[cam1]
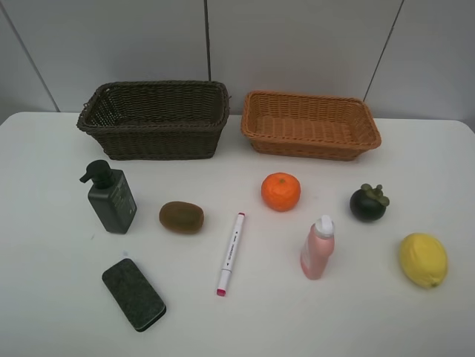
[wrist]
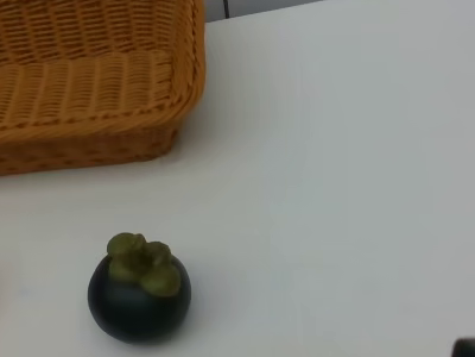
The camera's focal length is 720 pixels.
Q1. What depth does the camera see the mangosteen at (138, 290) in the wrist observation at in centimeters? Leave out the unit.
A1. 41.1

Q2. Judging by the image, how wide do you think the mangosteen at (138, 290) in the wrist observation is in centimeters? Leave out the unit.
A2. 5.9

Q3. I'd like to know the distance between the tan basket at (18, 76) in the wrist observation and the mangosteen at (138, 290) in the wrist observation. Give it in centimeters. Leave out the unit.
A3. 33.9

